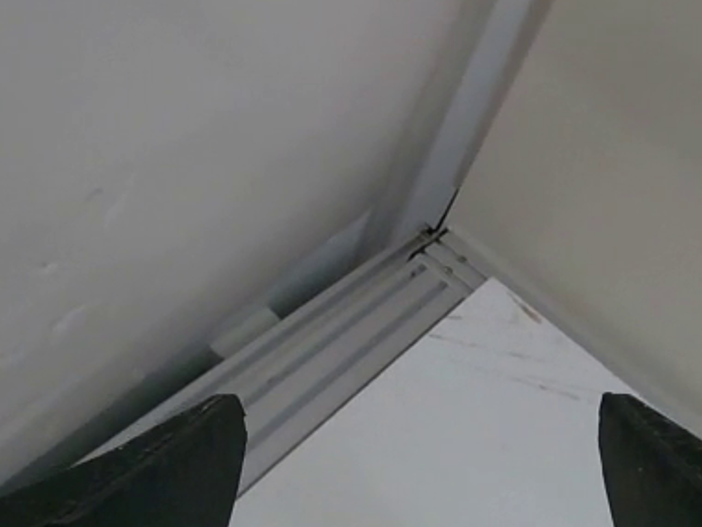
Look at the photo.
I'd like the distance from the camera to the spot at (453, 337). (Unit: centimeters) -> It's about 69.8 cm away.
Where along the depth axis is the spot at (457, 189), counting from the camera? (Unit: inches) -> About 31.5 in from the camera.
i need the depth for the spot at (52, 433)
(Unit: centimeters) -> The depth is 57.0 cm.
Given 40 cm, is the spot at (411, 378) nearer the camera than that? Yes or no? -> no
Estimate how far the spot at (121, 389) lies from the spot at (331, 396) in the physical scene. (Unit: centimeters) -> 17.3 cm
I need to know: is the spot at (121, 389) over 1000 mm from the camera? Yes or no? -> no
